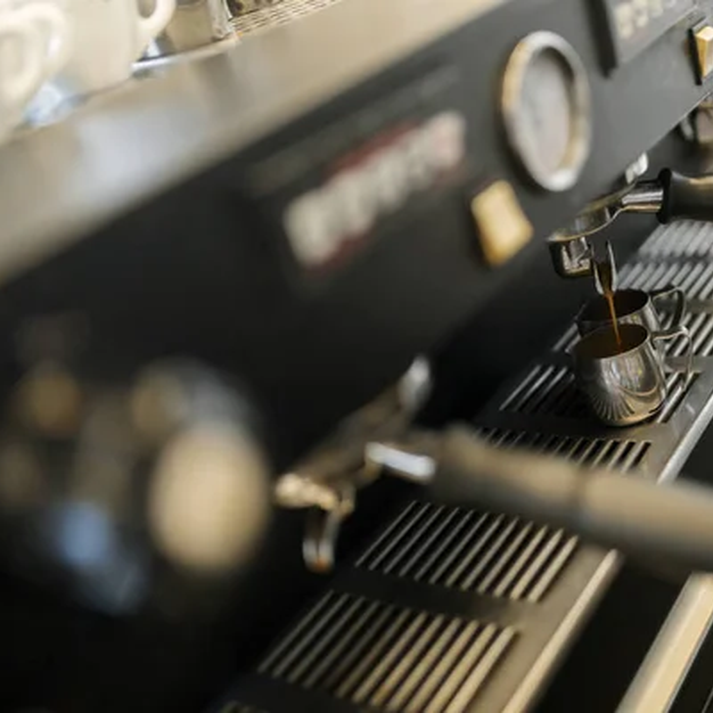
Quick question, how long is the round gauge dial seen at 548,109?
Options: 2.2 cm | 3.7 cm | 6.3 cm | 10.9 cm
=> 6.3 cm
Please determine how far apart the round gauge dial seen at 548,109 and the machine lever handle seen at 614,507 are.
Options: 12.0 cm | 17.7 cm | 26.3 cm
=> 17.7 cm
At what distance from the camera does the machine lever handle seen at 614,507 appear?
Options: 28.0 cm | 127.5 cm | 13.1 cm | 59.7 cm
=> 59.7 cm
